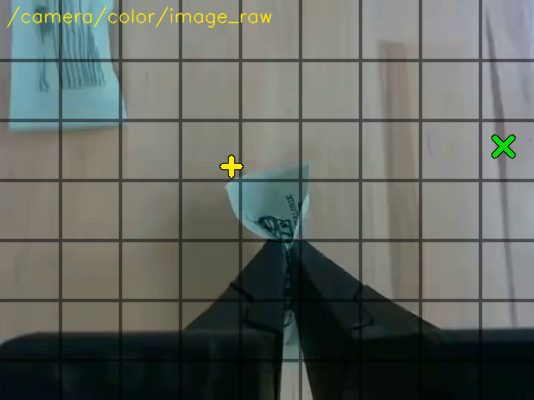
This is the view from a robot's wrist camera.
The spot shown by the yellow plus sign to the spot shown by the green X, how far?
Roughly 100 millimeters.
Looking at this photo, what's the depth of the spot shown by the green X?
Roughly 133 millimeters.
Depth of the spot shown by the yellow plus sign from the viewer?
Roughly 119 millimeters.
